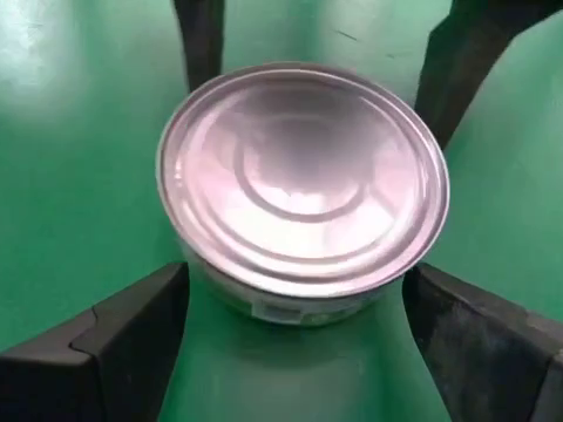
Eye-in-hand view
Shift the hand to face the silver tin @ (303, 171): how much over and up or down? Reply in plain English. Shift 0.0 centimetres right and 3.0 centimetres up.
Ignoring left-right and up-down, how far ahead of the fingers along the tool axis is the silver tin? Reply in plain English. 0.9 centimetres more.
